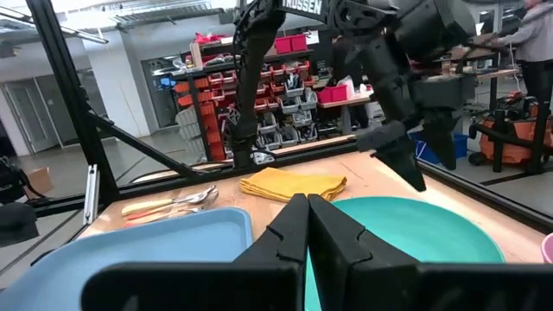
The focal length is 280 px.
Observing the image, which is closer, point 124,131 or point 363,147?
point 363,147

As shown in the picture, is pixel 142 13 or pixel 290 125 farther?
pixel 142 13

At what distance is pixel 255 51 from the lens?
1.895 ft

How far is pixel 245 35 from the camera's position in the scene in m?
0.558

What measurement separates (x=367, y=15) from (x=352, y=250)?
367 mm

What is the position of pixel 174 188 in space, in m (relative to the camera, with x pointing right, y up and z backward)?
(-0.261, -0.080, -0.703)

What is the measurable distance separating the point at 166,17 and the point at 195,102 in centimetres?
281.5

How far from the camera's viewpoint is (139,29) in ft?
14.567

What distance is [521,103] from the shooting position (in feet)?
6.619

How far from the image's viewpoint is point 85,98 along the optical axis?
0.632 metres

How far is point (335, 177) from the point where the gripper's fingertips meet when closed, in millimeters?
459

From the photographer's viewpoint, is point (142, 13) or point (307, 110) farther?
point (142, 13)

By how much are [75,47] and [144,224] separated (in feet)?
16.532

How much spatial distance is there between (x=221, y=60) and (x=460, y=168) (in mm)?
2157

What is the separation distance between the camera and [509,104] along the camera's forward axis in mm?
2085

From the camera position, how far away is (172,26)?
14.810ft

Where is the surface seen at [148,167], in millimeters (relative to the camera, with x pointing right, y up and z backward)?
(-1588, -124, -3414)

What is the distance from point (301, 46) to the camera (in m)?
2.067

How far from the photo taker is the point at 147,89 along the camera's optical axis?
4.616m

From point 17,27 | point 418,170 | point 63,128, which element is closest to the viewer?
point 418,170

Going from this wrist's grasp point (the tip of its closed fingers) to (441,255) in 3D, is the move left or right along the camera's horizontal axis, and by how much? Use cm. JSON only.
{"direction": "right", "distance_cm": 18.2}

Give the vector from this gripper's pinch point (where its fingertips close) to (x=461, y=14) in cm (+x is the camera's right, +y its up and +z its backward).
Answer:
(18.1, 16.7, -17.9)

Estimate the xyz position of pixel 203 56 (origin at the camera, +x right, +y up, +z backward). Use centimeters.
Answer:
(-68.7, 92.9, -257.7)

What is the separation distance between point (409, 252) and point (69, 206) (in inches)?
29.57

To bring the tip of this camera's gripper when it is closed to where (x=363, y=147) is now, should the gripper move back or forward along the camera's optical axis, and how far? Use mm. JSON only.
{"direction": "forward", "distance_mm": 242}

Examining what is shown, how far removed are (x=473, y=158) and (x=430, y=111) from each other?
234.5 cm

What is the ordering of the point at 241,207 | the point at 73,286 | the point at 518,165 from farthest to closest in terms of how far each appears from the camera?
the point at 518,165
the point at 241,207
the point at 73,286
